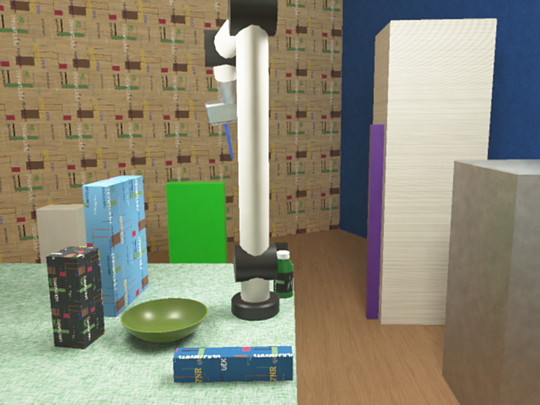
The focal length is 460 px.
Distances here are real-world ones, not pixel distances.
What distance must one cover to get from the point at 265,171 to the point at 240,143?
8.0 centimetres

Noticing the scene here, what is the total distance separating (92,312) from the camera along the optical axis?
0.904m

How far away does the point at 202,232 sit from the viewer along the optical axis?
2.840 meters

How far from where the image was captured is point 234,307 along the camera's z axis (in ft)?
3.344

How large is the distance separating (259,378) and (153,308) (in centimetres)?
34.4

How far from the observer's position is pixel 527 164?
163.2cm

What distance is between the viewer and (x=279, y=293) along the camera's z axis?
1.129m

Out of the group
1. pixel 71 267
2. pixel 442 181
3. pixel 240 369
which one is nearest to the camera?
pixel 240 369

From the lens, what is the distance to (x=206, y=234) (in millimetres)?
2840

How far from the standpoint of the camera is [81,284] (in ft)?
2.841

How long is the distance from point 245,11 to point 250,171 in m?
0.313

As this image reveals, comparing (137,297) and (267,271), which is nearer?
(267,271)

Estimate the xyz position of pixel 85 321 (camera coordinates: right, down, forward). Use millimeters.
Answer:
(-355, 230, 882)

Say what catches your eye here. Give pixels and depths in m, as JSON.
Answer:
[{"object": "bowl", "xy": [164, 319], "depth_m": 0.996}, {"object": "box", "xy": [233, 364], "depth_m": 0.760}, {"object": "bottle", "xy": [284, 276], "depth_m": 1.120}]

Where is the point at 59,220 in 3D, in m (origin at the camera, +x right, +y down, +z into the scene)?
(-0.885, 0.076, 1.924)

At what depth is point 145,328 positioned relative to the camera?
3.146ft

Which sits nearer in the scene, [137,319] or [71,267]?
[71,267]

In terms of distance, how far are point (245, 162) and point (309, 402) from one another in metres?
1.254
